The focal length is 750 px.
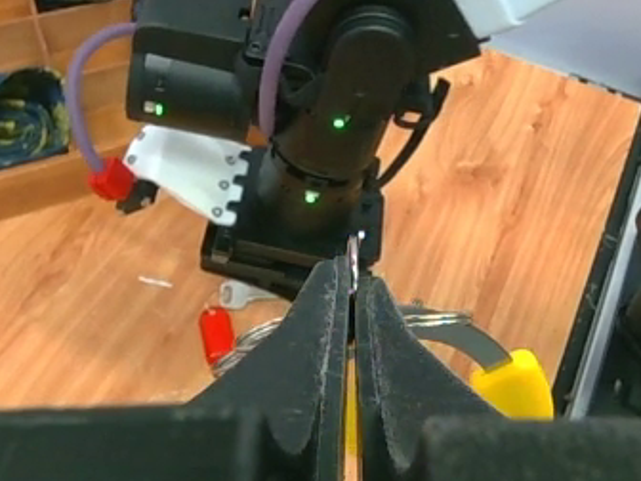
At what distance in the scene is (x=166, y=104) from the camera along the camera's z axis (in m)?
0.343

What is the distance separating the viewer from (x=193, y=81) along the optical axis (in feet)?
1.105

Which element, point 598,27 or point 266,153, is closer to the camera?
point 266,153

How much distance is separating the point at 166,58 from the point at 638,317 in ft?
1.224

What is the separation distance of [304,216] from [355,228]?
0.133 feet

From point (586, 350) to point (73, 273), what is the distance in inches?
15.19

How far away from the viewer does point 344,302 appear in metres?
0.122

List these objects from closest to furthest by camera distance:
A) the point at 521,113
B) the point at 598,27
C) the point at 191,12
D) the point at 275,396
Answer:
the point at 275,396, the point at 191,12, the point at 521,113, the point at 598,27

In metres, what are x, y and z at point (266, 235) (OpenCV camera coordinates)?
(-0.029, -0.003, 0.411)

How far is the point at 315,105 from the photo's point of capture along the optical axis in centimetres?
32.3

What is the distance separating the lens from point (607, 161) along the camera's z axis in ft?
2.141

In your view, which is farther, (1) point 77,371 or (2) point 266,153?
(1) point 77,371

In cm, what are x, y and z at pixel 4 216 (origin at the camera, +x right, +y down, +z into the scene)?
(-24.5, -1.9, 59.0)

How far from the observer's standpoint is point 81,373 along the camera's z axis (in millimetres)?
524

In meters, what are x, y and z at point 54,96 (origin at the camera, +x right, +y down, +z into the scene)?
(-0.208, -0.114, 0.588)

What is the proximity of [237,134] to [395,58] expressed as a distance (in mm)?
97

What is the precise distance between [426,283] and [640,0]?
0.368 m

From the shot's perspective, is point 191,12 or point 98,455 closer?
point 98,455

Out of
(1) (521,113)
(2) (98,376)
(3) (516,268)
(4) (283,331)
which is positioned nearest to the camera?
(4) (283,331)

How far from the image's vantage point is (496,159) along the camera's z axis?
2.126 ft

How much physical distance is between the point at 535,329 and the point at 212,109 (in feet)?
1.063

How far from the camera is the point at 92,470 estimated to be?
3.4 cm

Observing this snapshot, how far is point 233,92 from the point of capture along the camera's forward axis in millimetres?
341
